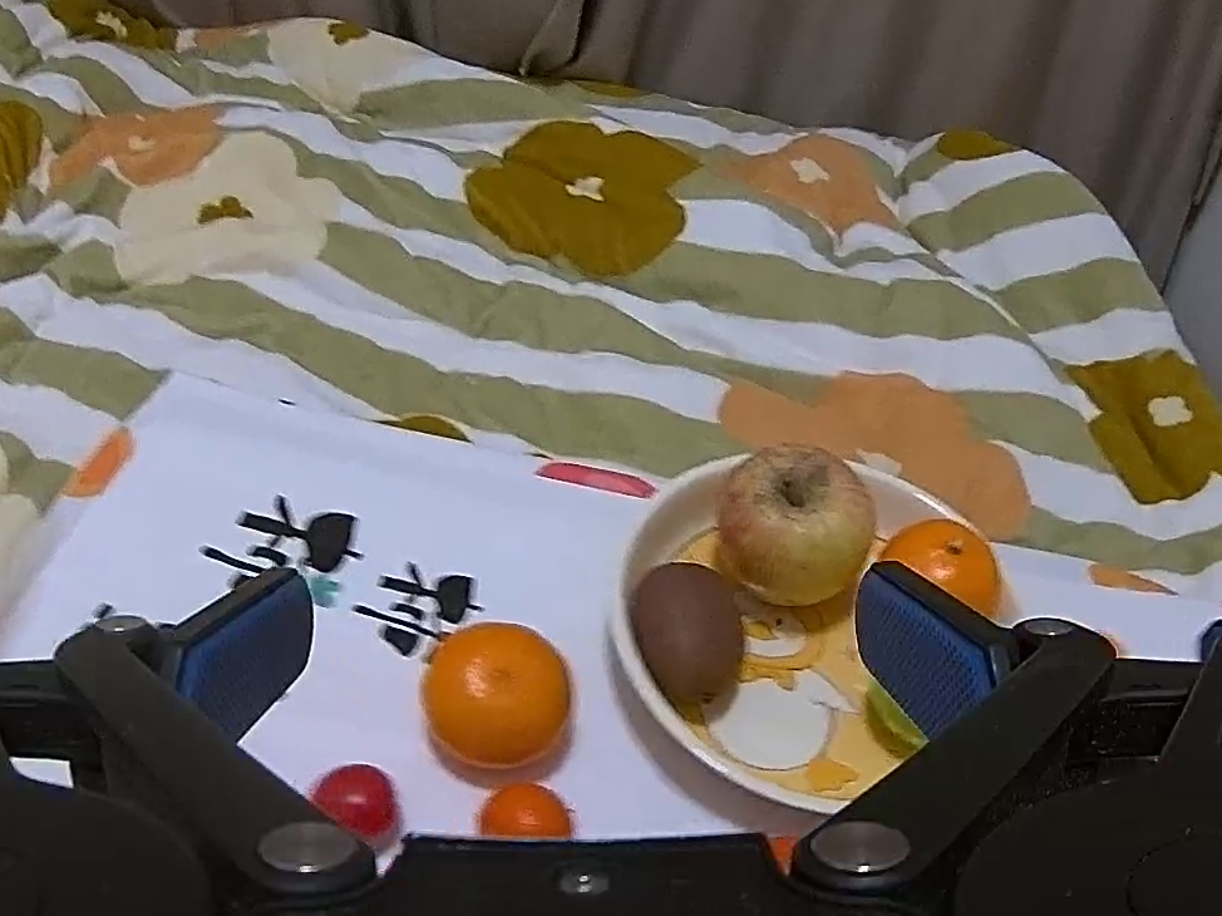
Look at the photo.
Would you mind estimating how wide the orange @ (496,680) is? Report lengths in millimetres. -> 56 millimetres, roughly.
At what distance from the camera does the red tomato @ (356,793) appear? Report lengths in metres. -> Roughly 0.304 metres.
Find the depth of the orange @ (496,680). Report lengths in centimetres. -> That's 33.2 centimetres.
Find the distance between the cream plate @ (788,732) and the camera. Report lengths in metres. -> It's roughly 0.368 metres from the lens.
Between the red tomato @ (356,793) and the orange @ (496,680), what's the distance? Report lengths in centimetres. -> Around 6.7 centimetres.
